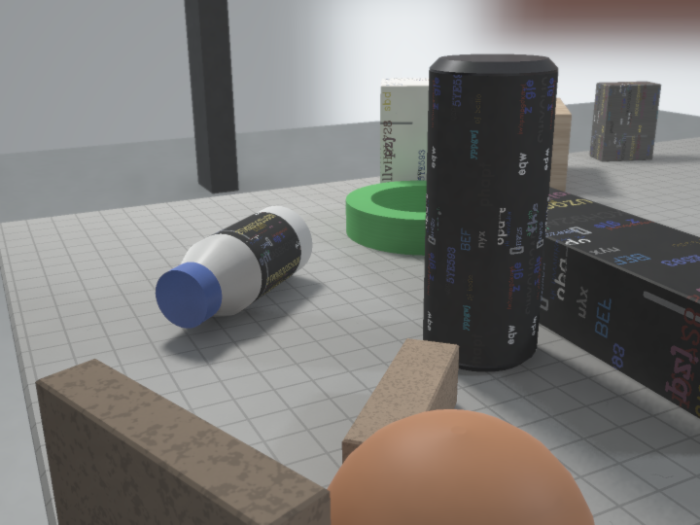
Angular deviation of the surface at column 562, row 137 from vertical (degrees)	0°
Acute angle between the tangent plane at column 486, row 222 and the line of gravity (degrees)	0°
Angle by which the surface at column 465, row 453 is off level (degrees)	10°
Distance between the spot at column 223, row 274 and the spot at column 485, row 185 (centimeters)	14.1 cm
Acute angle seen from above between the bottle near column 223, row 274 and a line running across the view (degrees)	67°
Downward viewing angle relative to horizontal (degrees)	19°
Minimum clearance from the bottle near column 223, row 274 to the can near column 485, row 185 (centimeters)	8.9 cm
